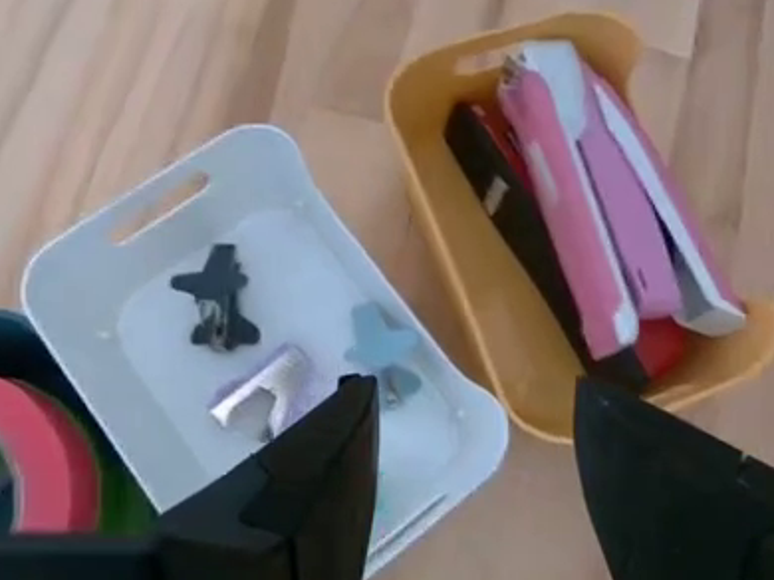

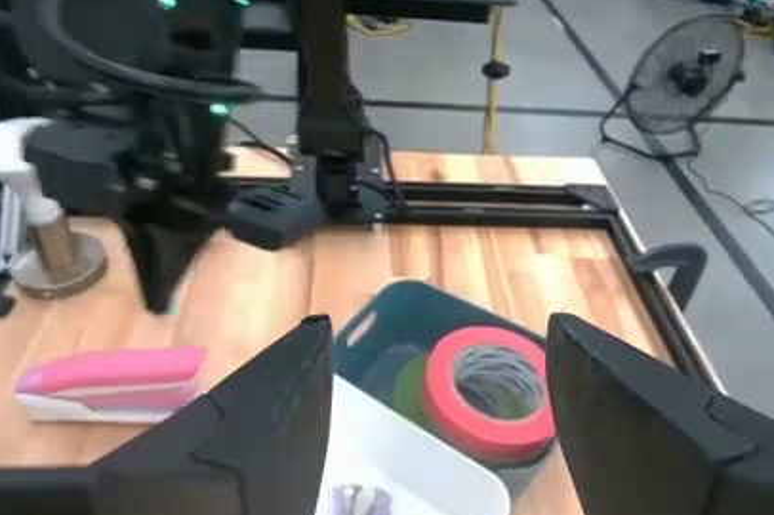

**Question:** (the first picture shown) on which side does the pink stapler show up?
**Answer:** Right.

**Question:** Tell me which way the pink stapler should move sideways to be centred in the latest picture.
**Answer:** Right.

